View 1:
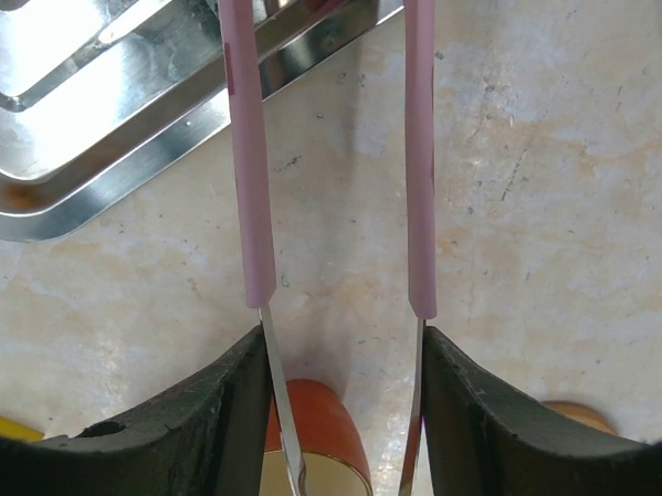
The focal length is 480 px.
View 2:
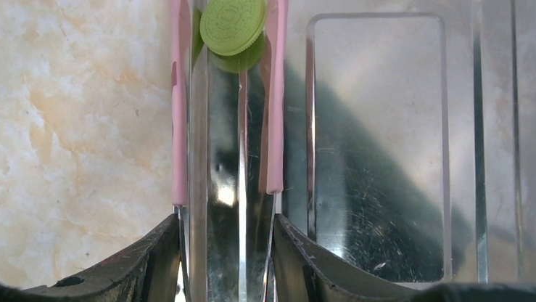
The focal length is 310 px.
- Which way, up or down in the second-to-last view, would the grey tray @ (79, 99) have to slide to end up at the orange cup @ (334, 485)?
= down
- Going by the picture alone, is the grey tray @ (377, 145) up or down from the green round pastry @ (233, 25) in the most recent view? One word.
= down
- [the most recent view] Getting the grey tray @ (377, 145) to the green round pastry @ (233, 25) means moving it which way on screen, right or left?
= left
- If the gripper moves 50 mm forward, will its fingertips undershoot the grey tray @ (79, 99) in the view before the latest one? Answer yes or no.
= yes
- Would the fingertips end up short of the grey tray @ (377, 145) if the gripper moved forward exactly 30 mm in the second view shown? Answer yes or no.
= yes
